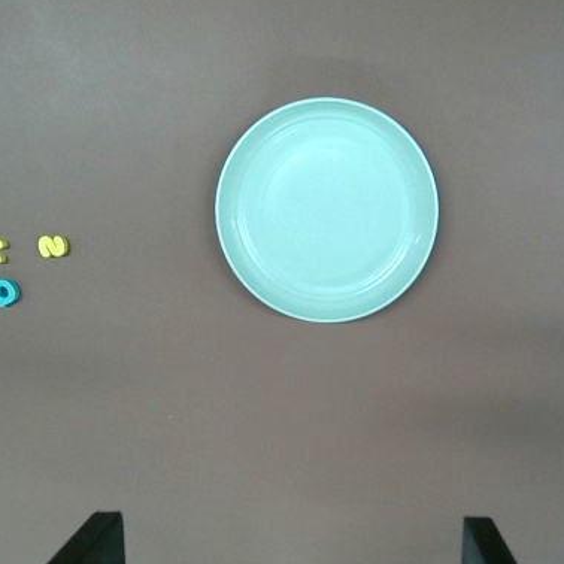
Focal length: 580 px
Q: I'd like to know the width of the blue plate seen at column 327, row 197.
A: around 19.8 cm
